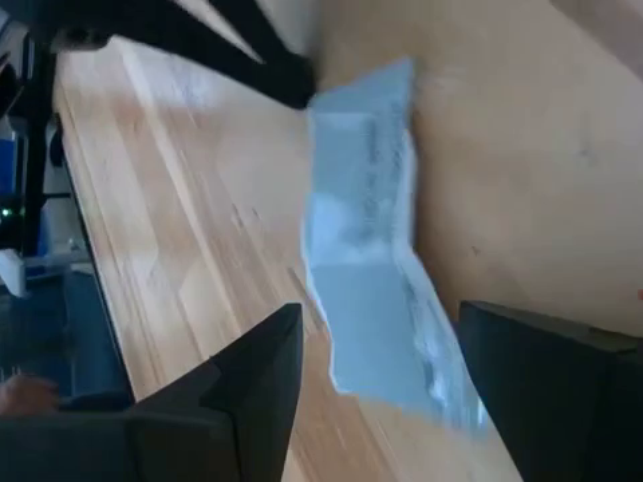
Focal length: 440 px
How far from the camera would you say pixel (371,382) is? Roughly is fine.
6 inches

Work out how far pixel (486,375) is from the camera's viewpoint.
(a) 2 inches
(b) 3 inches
b

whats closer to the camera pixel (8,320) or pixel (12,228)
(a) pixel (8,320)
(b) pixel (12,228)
b

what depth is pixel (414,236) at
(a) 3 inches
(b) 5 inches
b

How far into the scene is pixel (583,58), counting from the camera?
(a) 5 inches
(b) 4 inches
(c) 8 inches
b

